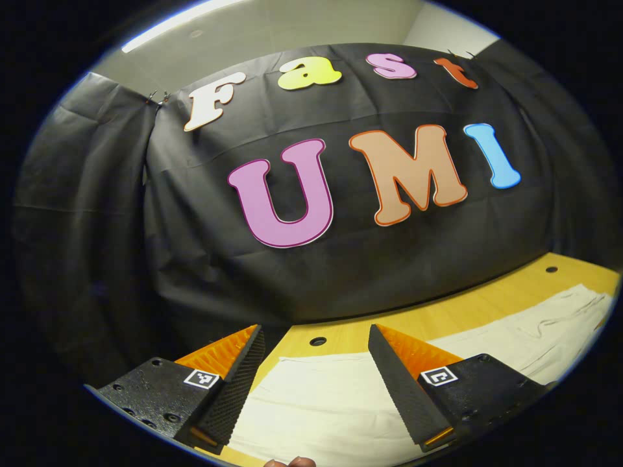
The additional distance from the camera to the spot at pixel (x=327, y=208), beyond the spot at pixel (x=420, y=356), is 472 millimetres.
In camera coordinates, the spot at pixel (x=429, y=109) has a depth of 474 millimetres.
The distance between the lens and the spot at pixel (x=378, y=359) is 111 millimetres.
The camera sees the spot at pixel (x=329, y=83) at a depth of 517 millimetres.
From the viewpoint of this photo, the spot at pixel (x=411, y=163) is 503 millimetres away.
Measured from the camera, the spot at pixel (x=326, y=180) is 546 millimetres away.
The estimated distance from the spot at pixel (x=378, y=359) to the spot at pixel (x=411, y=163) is 559 millimetres.
